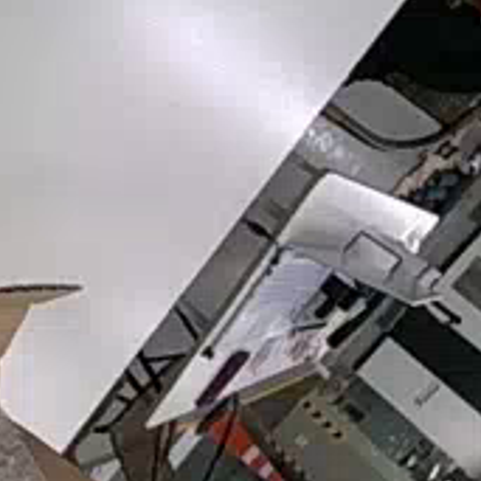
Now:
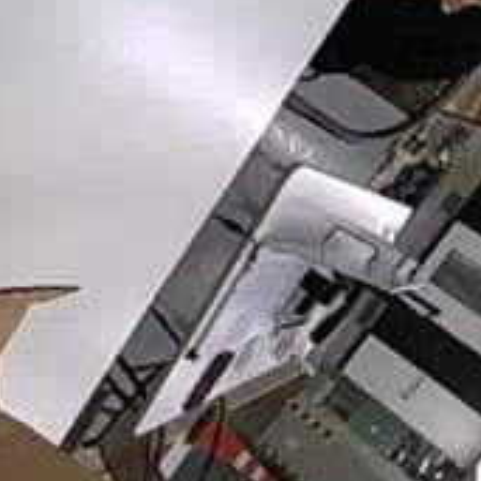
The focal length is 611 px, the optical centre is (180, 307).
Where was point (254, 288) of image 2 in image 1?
[275, 290]
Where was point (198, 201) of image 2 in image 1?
[225, 210]
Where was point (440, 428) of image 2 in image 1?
[452, 437]
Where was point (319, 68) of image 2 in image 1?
[356, 73]
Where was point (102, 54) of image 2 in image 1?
[142, 72]
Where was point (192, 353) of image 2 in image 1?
[208, 350]
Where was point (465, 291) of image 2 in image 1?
out of view
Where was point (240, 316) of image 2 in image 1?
[259, 316]
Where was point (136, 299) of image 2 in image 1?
[160, 300]
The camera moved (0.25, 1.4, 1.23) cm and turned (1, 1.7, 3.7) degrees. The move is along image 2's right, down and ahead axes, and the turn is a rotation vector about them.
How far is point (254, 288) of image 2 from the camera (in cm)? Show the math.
In image 1: (275, 290)
Lens distortion: small
Without the rotation = (275, 290) rotated by (-1, -1.7, -3.7) degrees = (256, 295)
Shift in y = 295 - 288 = 7 px, too small to triangulate
Estimated depth ≈ 115.3 cm
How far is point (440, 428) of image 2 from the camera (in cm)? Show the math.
In image 1: (452, 437)
Lens distortion: small
Without the rotation = (452, 437) rotated by (-1, -1.7, -3.7) degrees = (440, 429)
Shift in y = 429 - 428 = 1 px, too small to triangulate
Estimated depth ≈ 908.1 cm
